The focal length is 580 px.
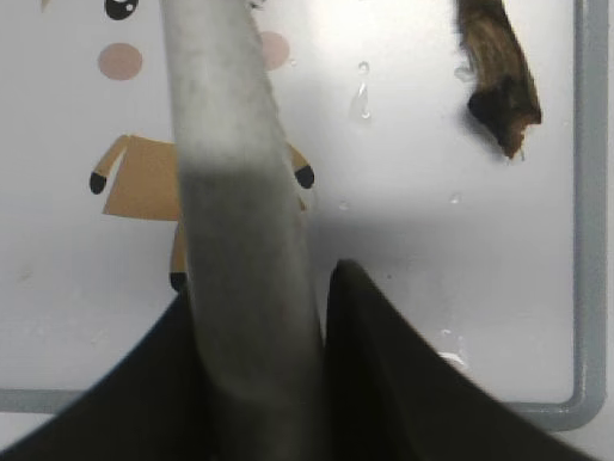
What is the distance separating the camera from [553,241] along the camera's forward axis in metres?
0.171

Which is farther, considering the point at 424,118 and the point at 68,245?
the point at 68,245

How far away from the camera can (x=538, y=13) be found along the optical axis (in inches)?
6.22

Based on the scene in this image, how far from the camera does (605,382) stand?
0.178 metres

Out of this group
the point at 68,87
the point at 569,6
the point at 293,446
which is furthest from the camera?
the point at 68,87

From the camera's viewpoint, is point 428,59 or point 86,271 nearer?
point 428,59

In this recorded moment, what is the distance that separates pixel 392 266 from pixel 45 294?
0.114 meters

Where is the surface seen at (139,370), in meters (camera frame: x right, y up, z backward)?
(-0.023, -0.019, -0.080)

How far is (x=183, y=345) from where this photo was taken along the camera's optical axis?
0.088m

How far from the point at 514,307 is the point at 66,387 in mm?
147

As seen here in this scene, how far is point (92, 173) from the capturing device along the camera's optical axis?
0.184 metres

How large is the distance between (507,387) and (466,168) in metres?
0.067

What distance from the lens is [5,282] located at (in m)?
0.196

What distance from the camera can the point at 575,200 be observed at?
0.549ft

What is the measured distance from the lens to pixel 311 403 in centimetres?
9.3

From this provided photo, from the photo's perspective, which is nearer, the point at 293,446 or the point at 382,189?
the point at 293,446

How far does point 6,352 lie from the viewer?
0.202 meters

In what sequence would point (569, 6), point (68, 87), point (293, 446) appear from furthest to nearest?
1. point (68, 87)
2. point (569, 6)
3. point (293, 446)

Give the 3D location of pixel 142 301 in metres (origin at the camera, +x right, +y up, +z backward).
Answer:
(-0.053, -0.023, -0.191)

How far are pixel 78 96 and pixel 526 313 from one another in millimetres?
150

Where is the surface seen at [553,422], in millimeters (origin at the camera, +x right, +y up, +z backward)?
(73, -56, -182)

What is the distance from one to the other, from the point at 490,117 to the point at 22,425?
18.9 centimetres

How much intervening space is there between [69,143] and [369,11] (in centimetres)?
10.1
